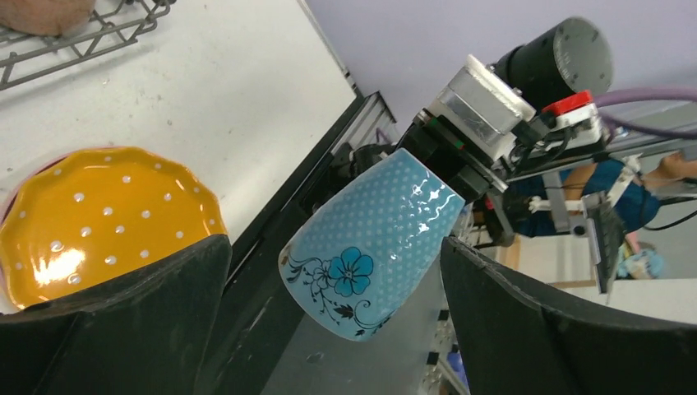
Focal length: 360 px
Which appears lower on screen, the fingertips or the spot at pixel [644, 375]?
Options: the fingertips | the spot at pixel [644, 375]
the spot at pixel [644, 375]
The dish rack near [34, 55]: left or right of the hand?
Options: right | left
left
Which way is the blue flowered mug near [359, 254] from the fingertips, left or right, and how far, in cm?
right 1.2 centimetres
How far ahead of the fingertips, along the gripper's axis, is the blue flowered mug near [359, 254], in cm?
1.8 centimetres
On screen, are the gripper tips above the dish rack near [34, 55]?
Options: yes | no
no
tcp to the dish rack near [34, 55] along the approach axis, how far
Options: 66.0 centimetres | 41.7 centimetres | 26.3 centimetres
26.3 centimetres
